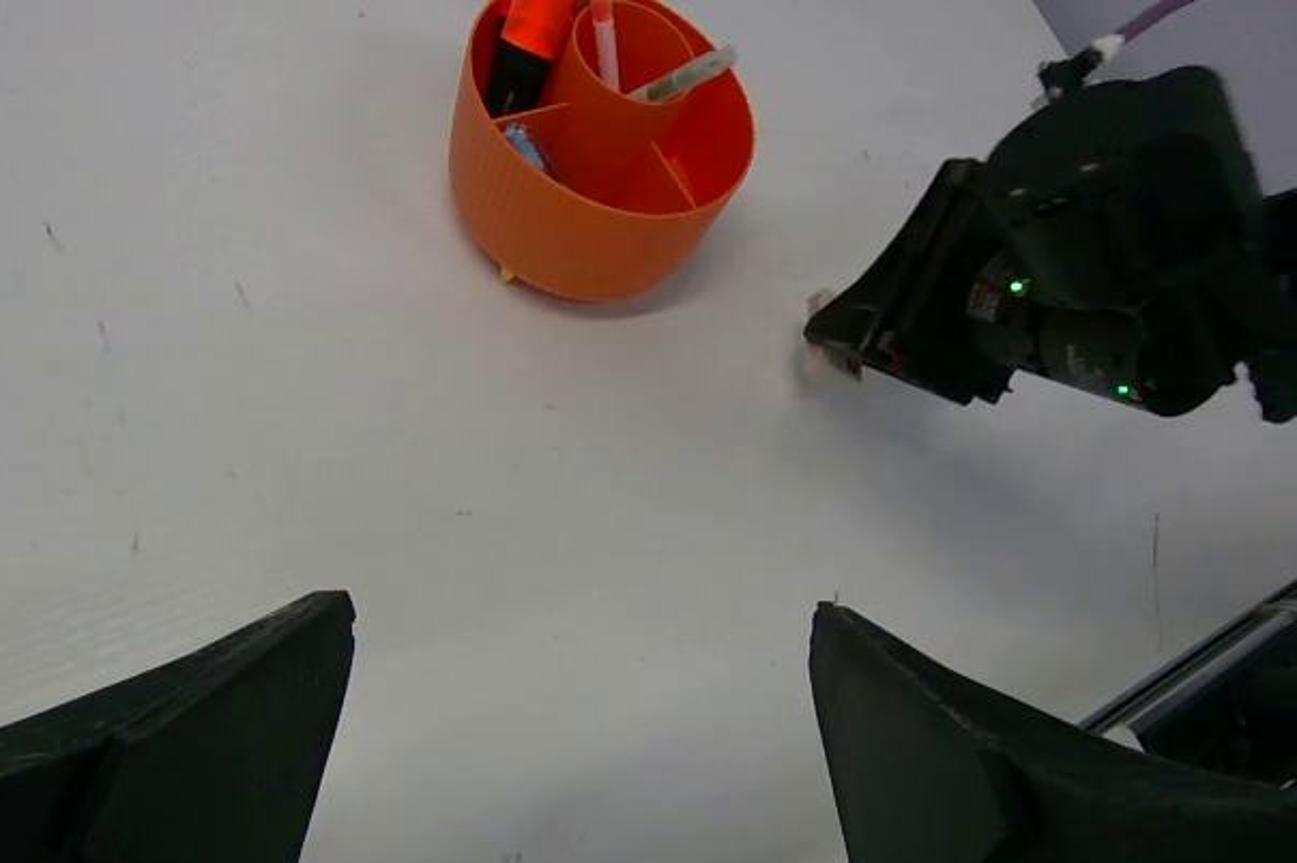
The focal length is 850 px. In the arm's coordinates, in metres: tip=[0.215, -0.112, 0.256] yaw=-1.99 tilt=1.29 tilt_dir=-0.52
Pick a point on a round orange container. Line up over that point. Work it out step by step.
Round orange container: pixel (649, 172)
Where the gripper would land: (410, 762)
Offset right in the picture ~ 0.078 m
Offset up in the picture ~ 0.275 m
Picture right, in the arm's axes = (cos(yaw), sin(yaw)) = (cos(-1.99), sin(-1.99)) = (-0.407, -0.913)
Picture up, in the arm's axes = (-sin(yaw), cos(yaw)) = (0.913, -0.407)
Move = offset right * picture right + offset up * picture up = 0.078 * (-0.407, -0.913) + 0.275 * (0.913, -0.407) = (0.219, -0.183) m
Target = tip + move = (0.215, -0.112) + (0.219, -0.183) = (0.434, -0.295) m
Distance to move = sqrt(0.219**2 + (-0.183)**2) = 0.285 m
Lined up before moving (within 0.02 m)? 0.285 >= 0.02, so no
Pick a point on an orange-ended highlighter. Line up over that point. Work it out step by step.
Orange-ended highlighter: pixel (535, 33)
Where the gripper would land: (410, 762)
Offset right in the picture ~ 0.012 m
Offset up in the picture ~ 0.321 m
Picture right, in the arm's axes = (cos(yaw), sin(yaw)) = (cos(-1.99), sin(-1.99)) = (-0.407, -0.913)
Picture up, in the arm's axes = (-sin(yaw), cos(yaw)) = (0.913, -0.407)
Move = offset right * picture right + offset up * picture up = 0.012 * (-0.407, -0.913) + 0.321 * (0.913, -0.407) = (0.288, -0.142) m
Target = tip + move = (0.215, -0.112) + (0.288, -0.142) = (0.503, -0.254) m
Distance to move = sqrt(0.288**2 + (-0.142)**2) = 0.321 m
Lined up before moving (within 0.02 m)? 0.321 >= 0.02, so no
